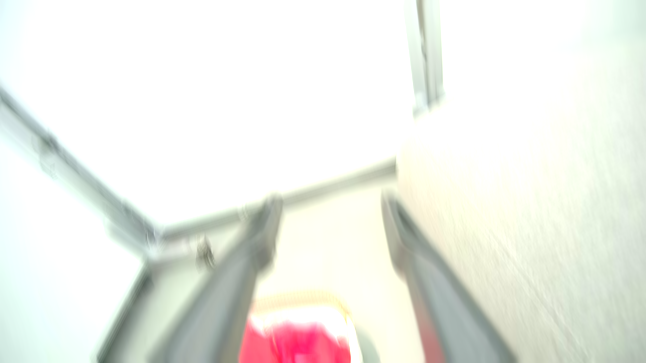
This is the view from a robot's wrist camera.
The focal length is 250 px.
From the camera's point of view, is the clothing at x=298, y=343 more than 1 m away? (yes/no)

no

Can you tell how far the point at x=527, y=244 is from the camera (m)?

0.196 m

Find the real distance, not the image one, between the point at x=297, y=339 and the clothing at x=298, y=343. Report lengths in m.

0.008 m

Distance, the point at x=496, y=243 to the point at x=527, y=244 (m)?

0.023 m

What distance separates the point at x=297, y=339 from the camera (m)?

0.432 m

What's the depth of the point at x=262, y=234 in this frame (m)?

0.086 m

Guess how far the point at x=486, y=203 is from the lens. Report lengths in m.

0.238 m

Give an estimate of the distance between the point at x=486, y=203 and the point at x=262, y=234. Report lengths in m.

0.234 m

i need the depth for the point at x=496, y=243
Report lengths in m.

0.216 m

